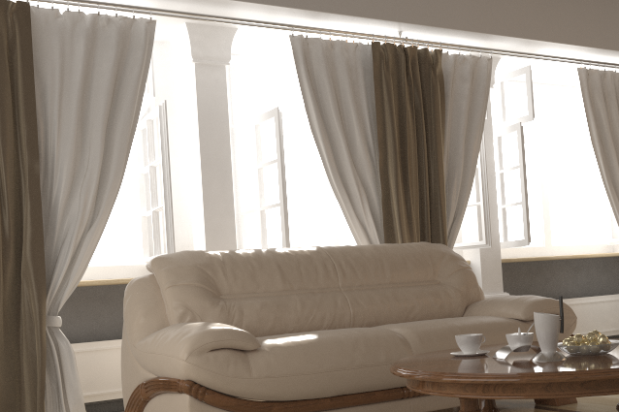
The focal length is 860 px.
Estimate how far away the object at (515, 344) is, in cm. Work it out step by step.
Edge pixels: (495, 353), (536, 353)
Actual span: about 14.4 cm
Apparent span = 536 - 495 = 41 px
Depth = focal length * actual span / apparent span = 860 * 14.4 / 41 = 302.0 cm
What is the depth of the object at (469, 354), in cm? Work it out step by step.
Edge pixels: (450, 354), (488, 352)
Actual span: about 14.4 cm
Apparent span = sqrt((488 - 450)^2 + (354 - 352)^2) = 38 px
Depth = focal length * actual span / apparent span = 860 * 14.4 / 38 = 325.9 cm
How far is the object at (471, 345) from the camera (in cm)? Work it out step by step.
Edge pixels: (455, 339), (484, 339)
Actual span: about 11.2 cm
Apparent span = 484 - 455 = 29 px
Depth = focal length * actual span / apparent span = 860 * 11.2 / 29 = 332.1 cm
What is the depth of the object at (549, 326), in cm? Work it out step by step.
Edge pixels: (559, 300), (561, 360)
Actual span: about 20.1 cm
Apparent span = sqrt((561 - 559)^2 + (360 - 300)^2) = 60 px
Depth = focal length * actual span / apparent span = 860 * 20.1 / 60 = 288.1 cm
